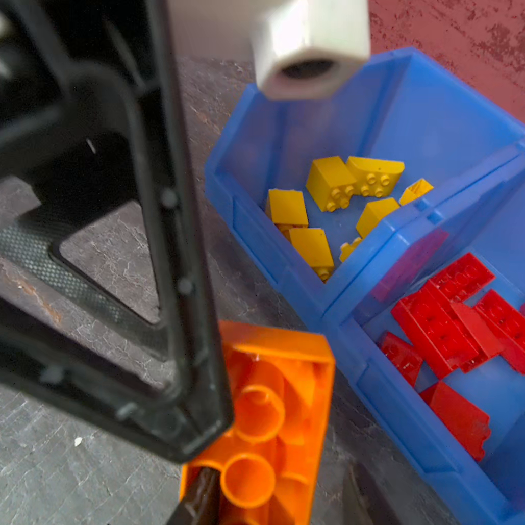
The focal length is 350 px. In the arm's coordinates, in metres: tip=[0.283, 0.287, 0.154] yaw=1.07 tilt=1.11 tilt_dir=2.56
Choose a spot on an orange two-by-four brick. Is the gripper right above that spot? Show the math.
Orange two-by-four brick: pixel (266, 457)
Where the gripper would land: (271, 482)
Error right in the picture ≈ -0.004 m
Error up in the picture ≈ 0.003 m
Picture right, in the arm's axes = (cos(yaw), sin(yaw)) = (cos(1.07), sin(1.07)) = (0.480, 0.877)
Picture up, in the arm's axes = (-sin(yaw), cos(yaw)) = (-0.877, 0.480)
Move = error right · picture right + error up · picture up = -0.004 · (0.480, 0.877) + 0.003 · (-0.877, 0.480) = (-0.005, -0.002) m
Target = tip + move = (0.283, 0.287) + (-0.005, -0.002) = (0.278, 0.285) m
Length of the move = √((-0.005)² + (-0.002)²) = 0.005 m
Lined up (within 0.02 m)? 0.005 < 0.02, so yes
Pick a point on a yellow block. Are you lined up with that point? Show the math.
Yellow block: pixel (330, 183)
Where the gripper would land: (271, 482)
Error right in the picture ≈ 0.073 m
Error up in the picture ≈ 0.259 m
Picture right, in the arm's axes = (cos(yaw), sin(yaw)) = (cos(1.07), sin(1.07)) = (0.480, 0.877)
Picture up, in the arm's axes = (-sin(yaw), cos(yaw)) = (-0.877, 0.480)
Move = error right · picture right + error up · picture up = 0.073 · (0.480, 0.877) + 0.259 · (-0.877, 0.480) = (-0.192, 0.188) m
Target = tip + move = (0.283, 0.287) + (-0.192, 0.188) = (0.091, 0.475) m
Length of the move = √((-0.192)² + 0.188²) = 0.269 m
Lined up (within 0.02 m)? 0.269 ≥ 0.02, so no
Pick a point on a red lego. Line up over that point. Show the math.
Red lego: pixel (399, 351)
Where the gripper would land: (271, 482)
Error right in the picture ≈ 0.118 m
Error up in the picture ≈ 0.105 m
Picture right, in the arm's axes = (cos(yaw), sin(yaw)) = (cos(1.07), sin(1.07)) = (0.480, 0.877)
Picture up, in the arm's axes = (-sin(yaw), cos(yaw)) = (-0.877, 0.480)
Move = error right · picture right + error up · picture up = 0.118 · (0.480, 0.877) + 0.105 · (-0.877, 0.480) = (-0.035, 0.154) m
Target = tip + move = (0.283, 0.287) + (-0.035, 0.154) = (0.248, 0.441) m
Length of the move = √((-0.035)² + 0.154²) = 0.158 m
Lined up before moving (within 0.02 m)? 0.158 ≥ 0.02, so no
